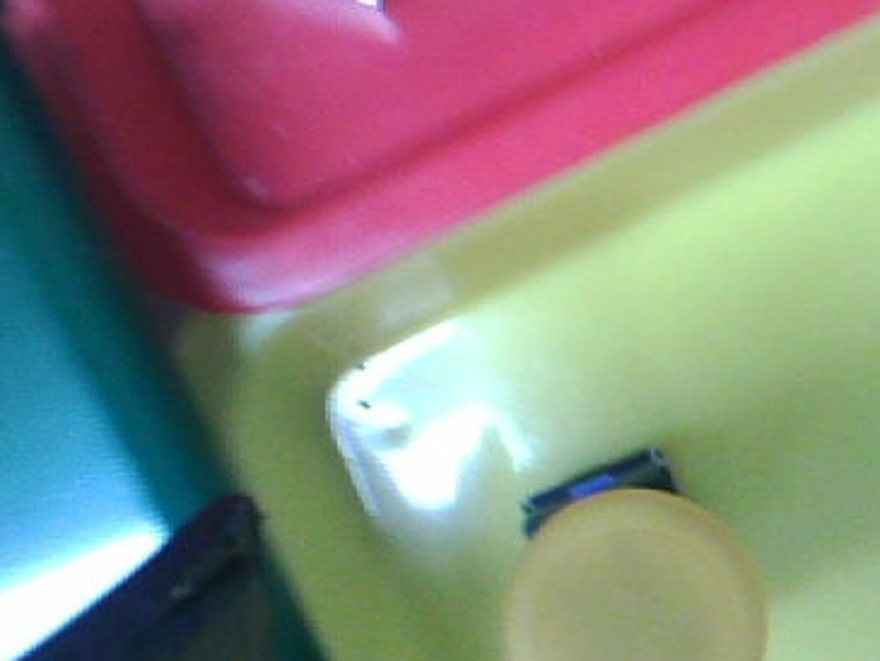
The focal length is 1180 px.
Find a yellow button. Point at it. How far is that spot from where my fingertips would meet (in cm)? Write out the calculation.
Where the fingertips would meet: pixel (616, 582), depth ≈ 11.7 cm
Yellow button: pixel (632, 597), depth ≈ 17.3 cm
Forward = object depth - fingertip depth = 17.3 - 11.7 = 5.6 cm
Right of the fingertips ≈ 0.4 cm
Down from the fingertips ≈ 1.8 cm
Distance = √(forward² + right² + down²) = √(5.6² + 0.4² + 1.8²) = 5.9 cm
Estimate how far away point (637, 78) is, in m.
0.225
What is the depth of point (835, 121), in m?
0.253
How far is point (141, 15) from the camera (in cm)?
25.4
